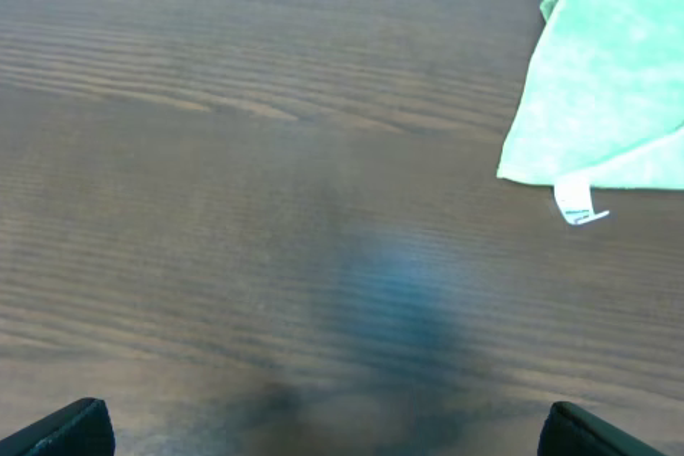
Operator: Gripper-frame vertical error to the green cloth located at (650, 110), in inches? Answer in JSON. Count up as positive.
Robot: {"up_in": 0.8}
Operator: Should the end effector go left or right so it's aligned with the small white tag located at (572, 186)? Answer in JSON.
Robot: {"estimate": "right"}
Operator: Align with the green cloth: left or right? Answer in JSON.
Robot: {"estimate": "right"}
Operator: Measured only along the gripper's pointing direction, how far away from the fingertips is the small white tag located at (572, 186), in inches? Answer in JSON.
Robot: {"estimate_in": 9.0}
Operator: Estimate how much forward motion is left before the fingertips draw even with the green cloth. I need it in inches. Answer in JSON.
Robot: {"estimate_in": 11.6}
